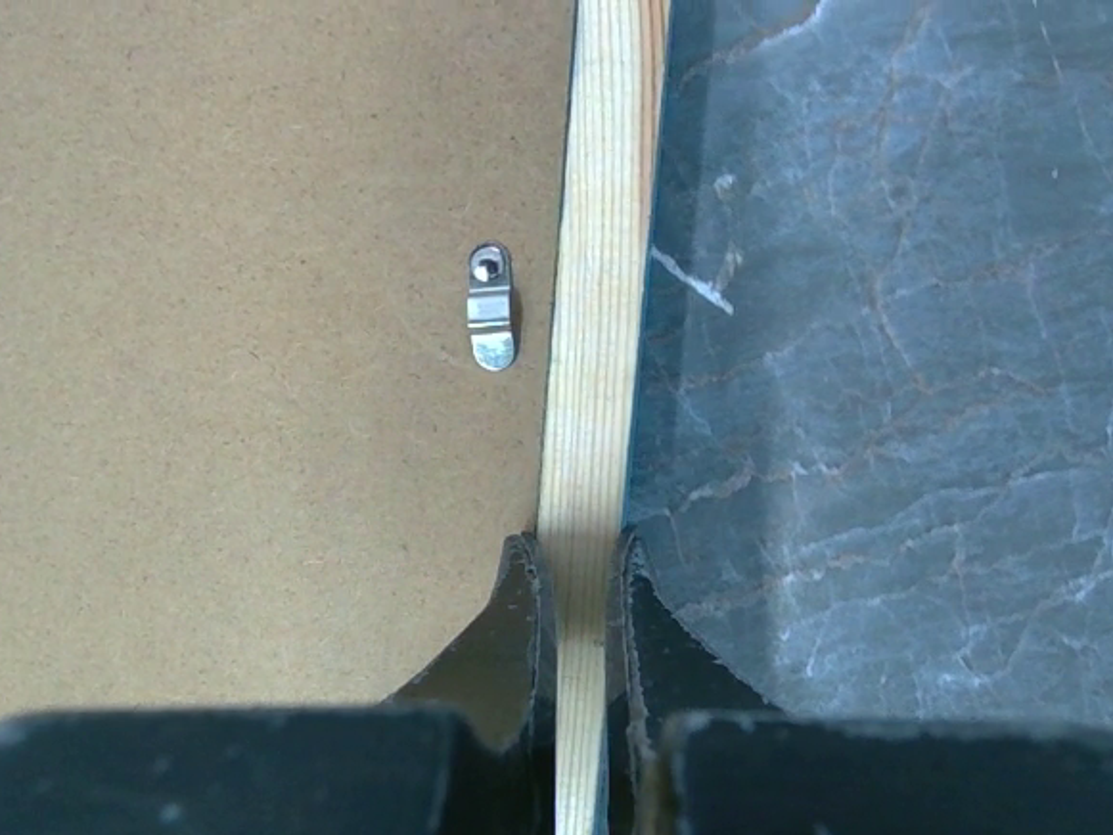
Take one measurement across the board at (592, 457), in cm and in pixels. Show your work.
Physical size ~ 1.5 cm
Opposite edges: (543, 454), (627, 460)
Size in the image = sqrt((627 - 543)**2 + (460 - 454)**2) = 84 px
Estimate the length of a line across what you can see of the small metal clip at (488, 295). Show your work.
Physical size ~ 2.3 cm
Opposite edges: (486, 244), (493, 370)
Size in the image = sqrt((493 - 486)**2 + (370 - 244)**2) = 126 px
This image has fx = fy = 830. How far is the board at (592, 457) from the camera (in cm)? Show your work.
Distance = focal length * physical size / size in the image = 830 * 1.5 / 84 = 14.8 cm
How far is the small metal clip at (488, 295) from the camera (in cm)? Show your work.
Distance = focal length * physical size / size in the image = 830 * 2.3 / 126 = 15.2 cm
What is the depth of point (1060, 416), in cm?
15.3
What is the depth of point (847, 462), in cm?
15.7
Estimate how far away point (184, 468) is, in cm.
15.9
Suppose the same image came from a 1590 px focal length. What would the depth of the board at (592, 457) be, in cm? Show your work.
Distance = focal length * physical size / size in the image = 1590 * 1.5 / 84 = 28.4 cm
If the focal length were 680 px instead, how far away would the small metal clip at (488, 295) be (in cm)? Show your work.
Distance = focal length * physical size / size in the image = 680 * 2.3 / 126 = 12.4 cm
